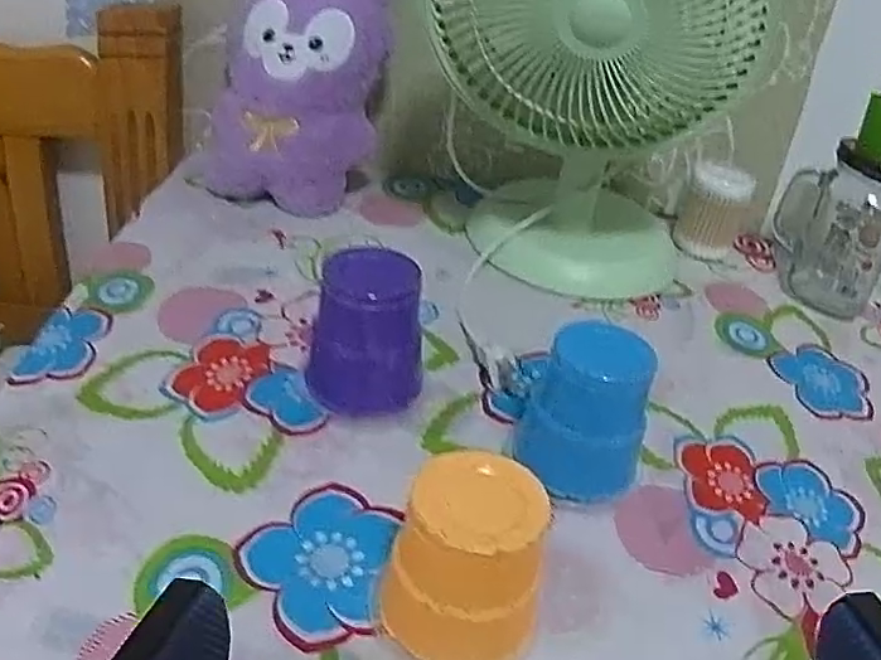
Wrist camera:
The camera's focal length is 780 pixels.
If the aim is to nudge the orange cup located at (463, 559) so it ends up nearer the purple plush toy located at (293, 74), should the gripper contact the orange cup located at (463, 559) on its right or left side from the camera's perspective?
A: left
B: right
B
If the cotton-swab jar located at (716, 212) were turned to face away from the orange cup located at (463, 559), which way would it face in the image, right or left?
A: left
B: right
B
Would the blue cup located at (582, 406) need a longer hook than the cotton-swab jar located at (716, 212) to pull it in to the camera?
A: yes
B: no
B
Suppose a cable pulls the orange cup located at (463, 559) and the purple plush toy located at (293, 74) toward the lens at the same speed. Does the orange cup located at (463, 559) arrive first?
A: yes
B: no
A
For someone standing across from the camera and looking straight back at it, is the purple plush toy located at (293, 74) to the left or right of the blue cup located at (582, 406)?
A: right
B: left
A
Suppose the purple plush toy located at (293, 74) and the blue cup located at (582, 406) were aligned directly in front of the lens, one behind the other. Which would hide the other, the blue cup located at (582, 406) or the purple plush toy located at (293, 74)?
A: the purple plush toy
B: the blue cup
B
